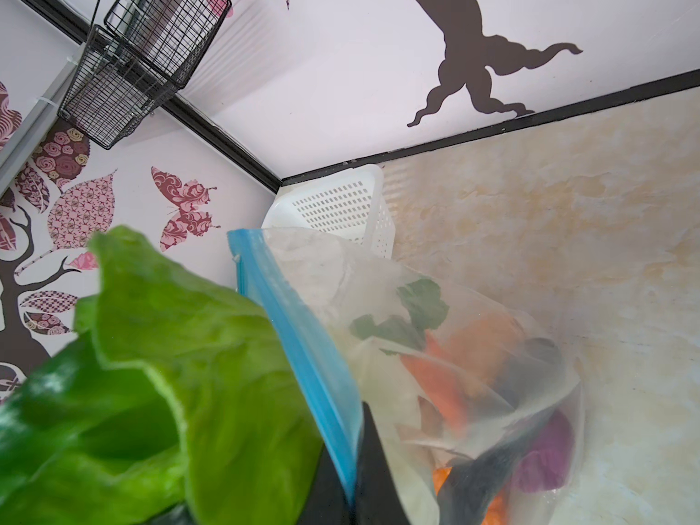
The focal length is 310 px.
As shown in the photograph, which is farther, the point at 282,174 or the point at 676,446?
the point at 282,174

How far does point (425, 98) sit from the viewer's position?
0.49 meters

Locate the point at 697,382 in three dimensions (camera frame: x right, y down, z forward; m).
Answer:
(0.264, 0.085, 0.239)

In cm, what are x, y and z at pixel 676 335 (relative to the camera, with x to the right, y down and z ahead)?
(26.6, 5.5, 25.5)

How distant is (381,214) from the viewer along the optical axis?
1.417 ft

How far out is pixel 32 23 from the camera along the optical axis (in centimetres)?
52.2

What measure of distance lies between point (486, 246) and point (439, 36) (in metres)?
0.27

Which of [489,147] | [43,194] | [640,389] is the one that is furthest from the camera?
[43,194]

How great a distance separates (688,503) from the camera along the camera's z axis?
8.79 inches

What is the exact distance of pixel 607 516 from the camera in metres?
0.24

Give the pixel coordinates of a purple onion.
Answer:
(547,454)

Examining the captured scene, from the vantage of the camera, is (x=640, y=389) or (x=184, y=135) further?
(x=184, y=135)

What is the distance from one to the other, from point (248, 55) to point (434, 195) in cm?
40.1

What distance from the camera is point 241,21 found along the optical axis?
46.9 cm

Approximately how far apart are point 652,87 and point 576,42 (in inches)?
3.84

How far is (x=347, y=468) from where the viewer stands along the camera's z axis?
0.231 feet

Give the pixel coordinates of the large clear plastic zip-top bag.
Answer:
(399, 288)

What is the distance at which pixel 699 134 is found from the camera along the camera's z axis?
29.3 centimetres

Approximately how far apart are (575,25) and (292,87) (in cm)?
43.3
